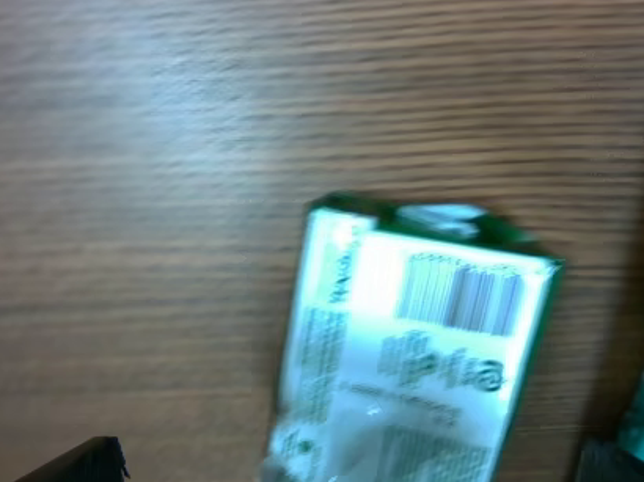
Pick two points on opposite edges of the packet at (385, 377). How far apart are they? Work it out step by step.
Physical size ≈ 5.5 cm
Opposite edges: (282, 357), (515, 402)
Size in the image = √((515 - 282)² + (402 - 357)²) = 237 px
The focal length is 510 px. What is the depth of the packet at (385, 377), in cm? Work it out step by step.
Distance = focal length × physical size / size in the image = 510 × 5.5 / 237 = 11.8 cm
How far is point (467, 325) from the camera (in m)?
0.11
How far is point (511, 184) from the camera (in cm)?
12.9
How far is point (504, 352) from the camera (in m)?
0.11
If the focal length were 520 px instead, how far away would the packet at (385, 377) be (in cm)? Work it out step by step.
Distance = focal length × physical size / size in the image = 520 × 5.5 / 237 = 12.1 cm
